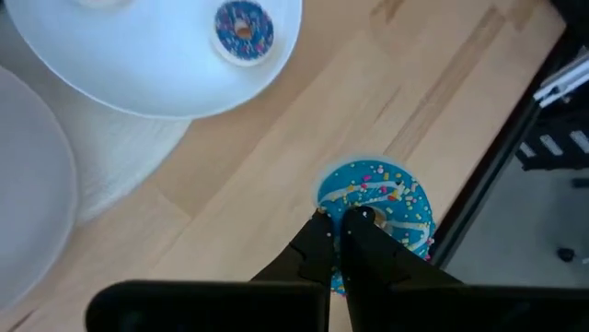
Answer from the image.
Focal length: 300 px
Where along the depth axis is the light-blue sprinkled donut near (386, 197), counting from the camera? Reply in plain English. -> The range from the camera to the light-blue sprinkled donut near (386, 197) is 99 millimeters.
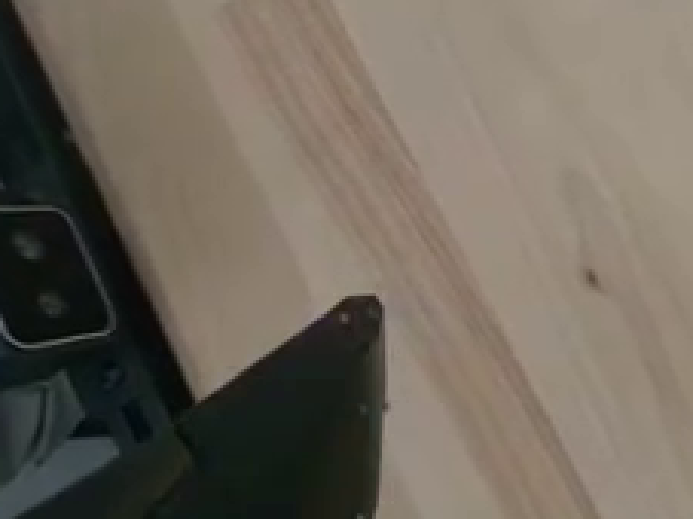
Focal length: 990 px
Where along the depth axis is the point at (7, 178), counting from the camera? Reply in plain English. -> The range from the camera to the point at (7, 178) is 334 millimeters.
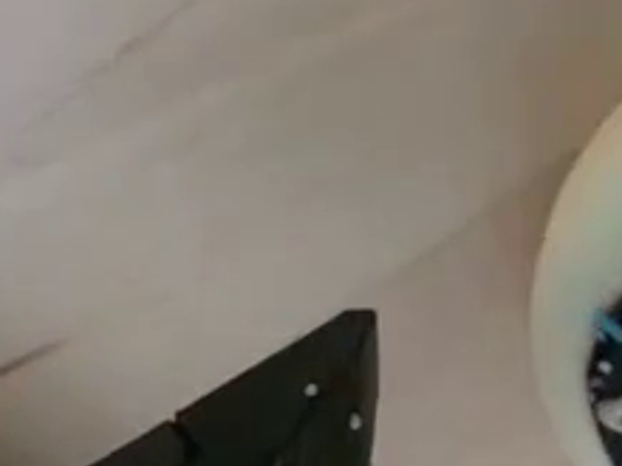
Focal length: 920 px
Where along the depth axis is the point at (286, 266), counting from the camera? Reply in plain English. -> The range from the camera to the point at (286, 266) is 140 millimeters.
